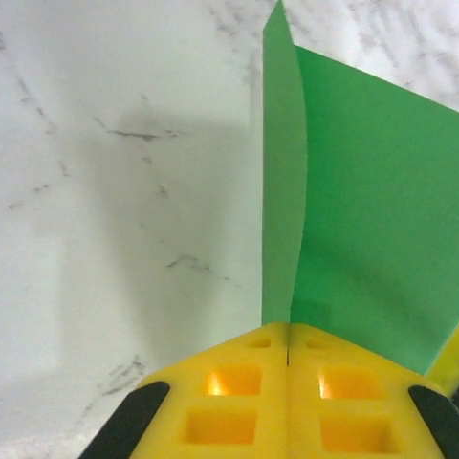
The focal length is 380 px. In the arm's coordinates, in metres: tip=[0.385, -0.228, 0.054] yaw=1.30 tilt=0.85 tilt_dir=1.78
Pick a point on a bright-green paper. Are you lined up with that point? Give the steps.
Bright-green paper: at (397, 198)
Going straight down, the gripper lands at: (197, 300)
Offset right in the picture ≈ 0.023 m
Offset up in the picture ≈ 0.037 m
Picture right, in the arm's axes = (cos(yaw), sin(yaw)) = (cos(1.30), sin(1.30)) = (0.267, 0.964)
Picture up, in the arm's axes = (-sin(yaw), cos(yaw)) = (-0.964, 0.267)
Move = offset right * picture right + offset up * picture up = 0.023 * (0.267, 0.964) + 0.037 * (-0.964, 0.267) = (-0.030, 0.032) m
Target = tip + move = (0.385, -0.228) + (-0.030, 0.032) = (0.355, -0.196) m
Length of the move = sqrt((-0.030)^2 + 0.032^2) = 0.044 m
Lined up (within 0.02 m)? 0.044 >= 0.02, so no
